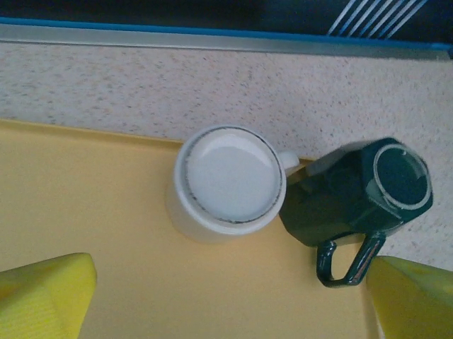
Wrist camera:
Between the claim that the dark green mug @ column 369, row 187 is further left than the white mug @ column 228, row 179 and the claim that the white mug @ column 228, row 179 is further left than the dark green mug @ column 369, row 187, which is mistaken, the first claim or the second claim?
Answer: the first claim
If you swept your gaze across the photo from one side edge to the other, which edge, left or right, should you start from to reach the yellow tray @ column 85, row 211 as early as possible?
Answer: left
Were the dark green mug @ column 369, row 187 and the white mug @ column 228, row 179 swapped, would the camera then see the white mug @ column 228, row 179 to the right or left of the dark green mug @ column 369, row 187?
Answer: right
